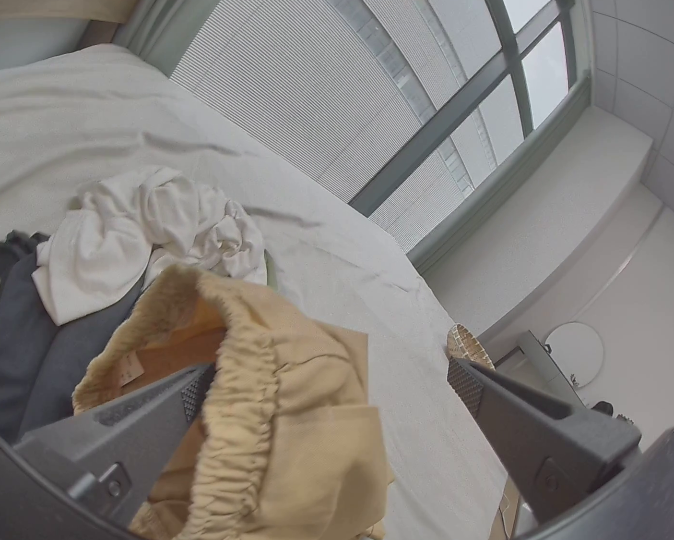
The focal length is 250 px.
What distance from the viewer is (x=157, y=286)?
0.373ft

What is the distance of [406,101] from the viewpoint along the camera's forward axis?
126.0 centimetres

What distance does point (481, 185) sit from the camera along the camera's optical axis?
5.988ft

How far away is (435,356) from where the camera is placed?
2.441ft

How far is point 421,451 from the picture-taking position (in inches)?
15.18

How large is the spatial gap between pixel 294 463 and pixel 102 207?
0.25 metres

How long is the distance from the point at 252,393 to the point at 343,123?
1.43m

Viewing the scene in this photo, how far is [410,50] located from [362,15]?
35.1cm

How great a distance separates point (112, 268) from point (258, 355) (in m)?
0.16

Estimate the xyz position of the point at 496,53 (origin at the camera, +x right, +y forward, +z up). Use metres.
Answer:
(1.151, 1.162, 1.465)

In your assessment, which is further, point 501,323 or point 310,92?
point 501,323

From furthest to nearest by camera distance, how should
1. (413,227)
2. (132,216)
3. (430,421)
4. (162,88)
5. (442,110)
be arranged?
(413,227)
(442,110)
(162,88)
(430,421)
(132,216)

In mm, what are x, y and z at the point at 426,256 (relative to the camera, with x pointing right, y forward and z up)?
(779, 2108, 109)

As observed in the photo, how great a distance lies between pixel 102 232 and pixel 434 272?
2.46 metres

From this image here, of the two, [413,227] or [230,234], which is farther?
[413,227]

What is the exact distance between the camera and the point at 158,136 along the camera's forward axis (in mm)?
379

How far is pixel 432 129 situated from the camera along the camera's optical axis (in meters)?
1.41

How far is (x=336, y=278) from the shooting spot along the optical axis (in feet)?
1.98

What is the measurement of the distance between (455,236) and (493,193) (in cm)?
50.4

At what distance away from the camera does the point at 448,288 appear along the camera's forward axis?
7.284 feet

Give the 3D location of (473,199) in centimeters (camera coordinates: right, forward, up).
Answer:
(113.4, 185.6, 55.6)

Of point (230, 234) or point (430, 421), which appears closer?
point (230, 234)

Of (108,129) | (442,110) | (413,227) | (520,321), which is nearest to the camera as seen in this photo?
(108,129)
